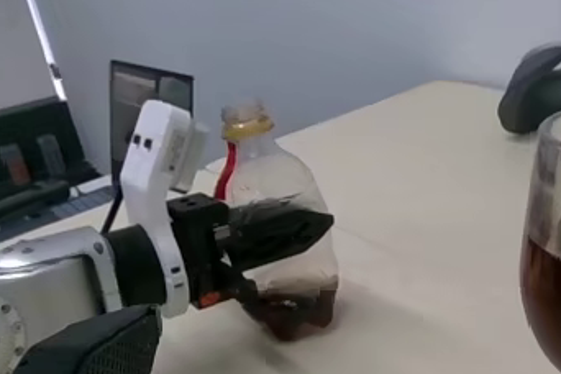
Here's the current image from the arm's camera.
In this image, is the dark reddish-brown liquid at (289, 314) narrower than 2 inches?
yes
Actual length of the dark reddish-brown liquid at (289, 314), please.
2.1 inches end to end.
